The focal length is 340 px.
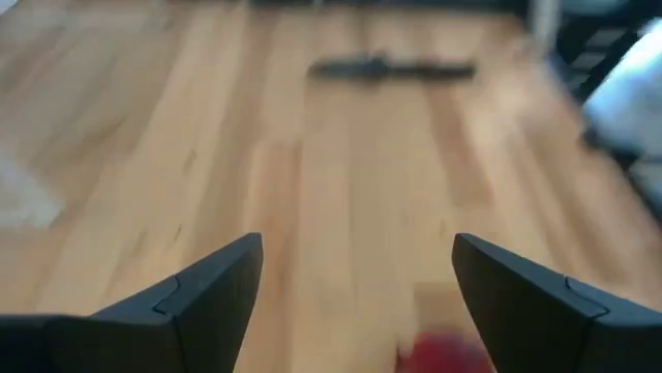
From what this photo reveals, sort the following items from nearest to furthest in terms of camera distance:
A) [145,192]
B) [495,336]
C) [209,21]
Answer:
[495,336], [145,192], [209,21]

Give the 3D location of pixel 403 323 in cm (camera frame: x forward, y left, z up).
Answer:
(23.4, -5.0, -9.4)

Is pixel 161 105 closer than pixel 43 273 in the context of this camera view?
No

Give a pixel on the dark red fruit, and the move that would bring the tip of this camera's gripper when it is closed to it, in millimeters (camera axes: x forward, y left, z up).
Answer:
(440, 355), offset (113, -61, -92)

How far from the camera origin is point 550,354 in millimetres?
66

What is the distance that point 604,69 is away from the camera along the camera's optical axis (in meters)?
0.588

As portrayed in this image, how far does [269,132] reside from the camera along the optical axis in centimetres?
33.6

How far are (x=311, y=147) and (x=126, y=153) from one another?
0.172 metres

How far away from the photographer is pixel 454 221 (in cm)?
28.7

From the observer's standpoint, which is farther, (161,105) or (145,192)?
(161,105)

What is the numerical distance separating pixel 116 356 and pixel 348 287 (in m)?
0.213

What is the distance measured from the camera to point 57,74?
36.9 cm

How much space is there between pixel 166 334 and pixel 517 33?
0.586 meters

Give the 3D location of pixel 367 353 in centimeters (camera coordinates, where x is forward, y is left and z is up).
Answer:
(22.1, -2.3, -10.8)

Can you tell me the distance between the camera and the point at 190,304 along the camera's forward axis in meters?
0.061

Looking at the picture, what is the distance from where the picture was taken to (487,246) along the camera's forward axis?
0.095 metres

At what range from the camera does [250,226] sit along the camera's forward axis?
0.271 m

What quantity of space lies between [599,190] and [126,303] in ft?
1.283
